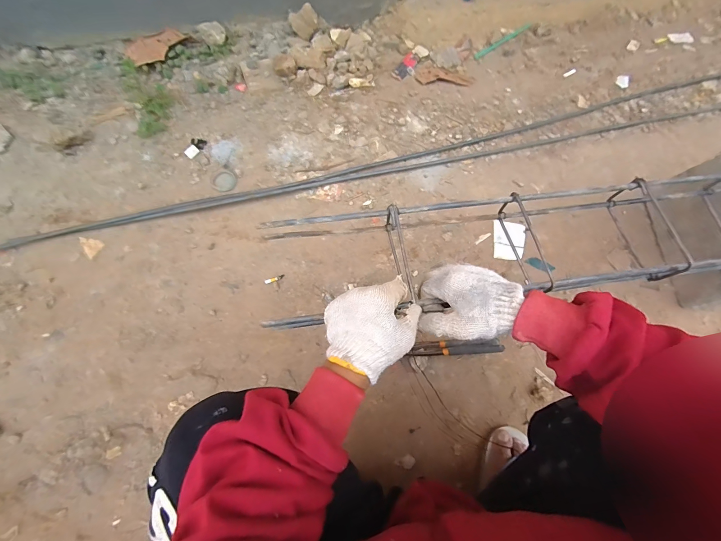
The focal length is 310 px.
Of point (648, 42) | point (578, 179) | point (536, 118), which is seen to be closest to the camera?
point (578, 179)

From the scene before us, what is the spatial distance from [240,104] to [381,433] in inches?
34.08

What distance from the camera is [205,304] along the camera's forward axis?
0.667m

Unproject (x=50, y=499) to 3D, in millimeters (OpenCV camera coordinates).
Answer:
(-556, 410, 562)

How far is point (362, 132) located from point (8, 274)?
85.8 cm

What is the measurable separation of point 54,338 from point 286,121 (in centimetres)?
69.6

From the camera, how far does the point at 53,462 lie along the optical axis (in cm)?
56.8

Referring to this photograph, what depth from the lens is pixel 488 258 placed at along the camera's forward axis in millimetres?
722

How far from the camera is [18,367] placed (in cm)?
61.4

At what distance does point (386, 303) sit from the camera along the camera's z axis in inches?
12.79

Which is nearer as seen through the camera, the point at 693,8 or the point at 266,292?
the point at 266,292

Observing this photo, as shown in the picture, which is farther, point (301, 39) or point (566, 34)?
point (566, 34)

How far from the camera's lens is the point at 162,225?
721mm

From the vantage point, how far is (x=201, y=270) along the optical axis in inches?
27.34

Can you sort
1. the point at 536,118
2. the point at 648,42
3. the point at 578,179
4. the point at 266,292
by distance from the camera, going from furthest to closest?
1. the point at 648,42
2. the point at 536,118
3. the point at 578,179
4. the point at 266,292

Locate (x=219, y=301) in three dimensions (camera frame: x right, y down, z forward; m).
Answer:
(-0.303, 0.067, 0.675)

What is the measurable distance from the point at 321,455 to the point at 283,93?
87.4cm

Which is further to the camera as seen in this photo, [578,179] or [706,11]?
[706,11]

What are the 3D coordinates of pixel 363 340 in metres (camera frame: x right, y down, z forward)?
(0.003, 0.070, 0.313)

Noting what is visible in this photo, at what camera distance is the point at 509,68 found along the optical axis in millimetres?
948

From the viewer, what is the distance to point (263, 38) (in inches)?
35.17

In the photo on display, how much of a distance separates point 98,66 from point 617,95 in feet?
4.781

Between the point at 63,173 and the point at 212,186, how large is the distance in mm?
341
